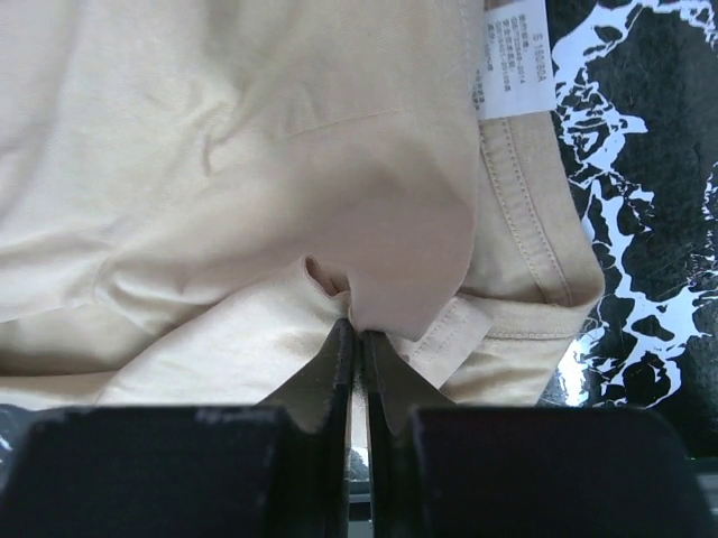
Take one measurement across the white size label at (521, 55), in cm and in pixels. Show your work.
Real size ≈ 2.0 cm
Edge pixels: (482, 60), (550, 53)
Size in the image = √((550 - 482)² + (60 - 53)²) = 68 px
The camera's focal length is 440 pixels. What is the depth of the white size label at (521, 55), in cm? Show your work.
Depth = focal length · real size / size in the image = 440 · 2.0 / 68 = 12.9 cm
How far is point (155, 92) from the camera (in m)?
0.156
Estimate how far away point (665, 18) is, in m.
0.128
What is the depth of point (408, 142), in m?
0.152
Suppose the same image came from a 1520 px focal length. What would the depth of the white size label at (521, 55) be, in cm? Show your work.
Depth = focal length · real size / size in the image = 1520 · 2.0 / 68 = 44.7 cm
